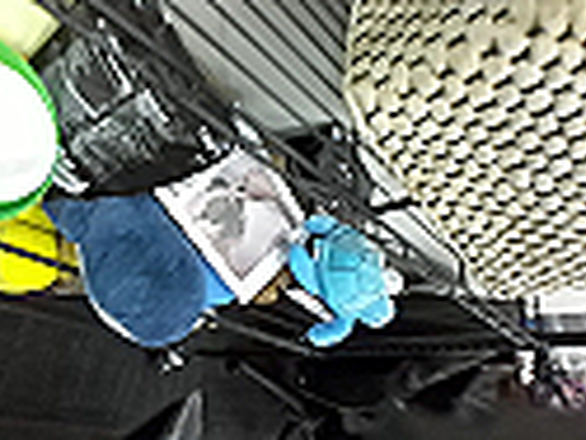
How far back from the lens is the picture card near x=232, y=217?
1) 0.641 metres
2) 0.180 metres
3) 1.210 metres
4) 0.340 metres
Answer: 1) 0.641 metres
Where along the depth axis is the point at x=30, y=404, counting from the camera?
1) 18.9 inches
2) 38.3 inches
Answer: 2) 38.3 inches
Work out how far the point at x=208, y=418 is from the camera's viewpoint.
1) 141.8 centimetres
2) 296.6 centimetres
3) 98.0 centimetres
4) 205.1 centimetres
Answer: 1) 141.8 centimetres
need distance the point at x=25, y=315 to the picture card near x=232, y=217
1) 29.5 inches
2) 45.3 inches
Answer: 1) 29.5 inches
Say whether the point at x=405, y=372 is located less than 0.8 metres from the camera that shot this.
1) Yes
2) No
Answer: 2) No
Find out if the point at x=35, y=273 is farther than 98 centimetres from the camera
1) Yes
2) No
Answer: 2) No
